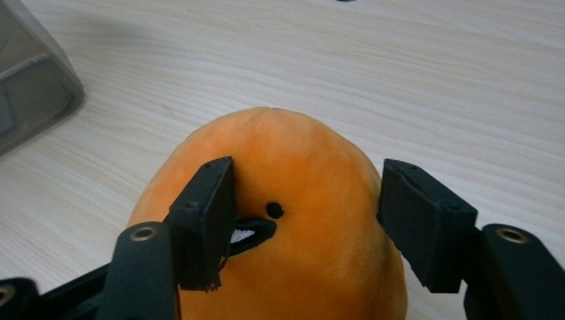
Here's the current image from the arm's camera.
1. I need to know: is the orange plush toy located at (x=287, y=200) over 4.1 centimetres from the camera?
Yes.
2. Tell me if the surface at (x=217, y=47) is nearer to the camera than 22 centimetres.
No.
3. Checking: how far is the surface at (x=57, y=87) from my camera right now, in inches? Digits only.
10
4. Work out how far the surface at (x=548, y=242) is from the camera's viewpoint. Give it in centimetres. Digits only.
18
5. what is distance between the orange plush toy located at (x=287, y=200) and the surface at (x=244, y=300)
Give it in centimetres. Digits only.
3
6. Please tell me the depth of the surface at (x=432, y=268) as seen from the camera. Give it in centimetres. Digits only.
7
